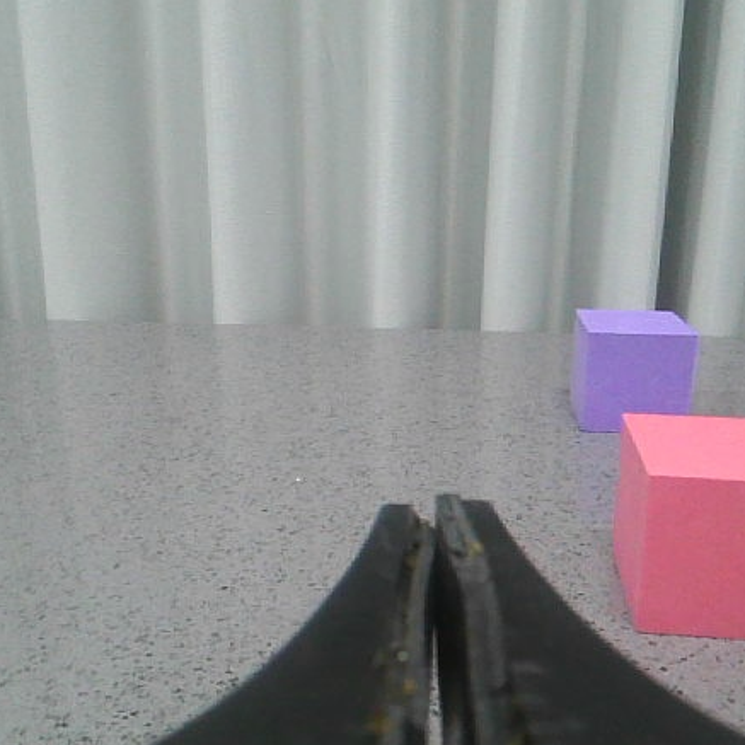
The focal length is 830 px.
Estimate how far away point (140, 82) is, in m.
0.71
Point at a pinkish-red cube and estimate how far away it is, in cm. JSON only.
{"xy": [723, 503], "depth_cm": 27.8}
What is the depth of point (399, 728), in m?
0.07
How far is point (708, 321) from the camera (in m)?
0.71
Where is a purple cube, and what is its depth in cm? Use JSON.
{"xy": [631, 355], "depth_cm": 47.0}
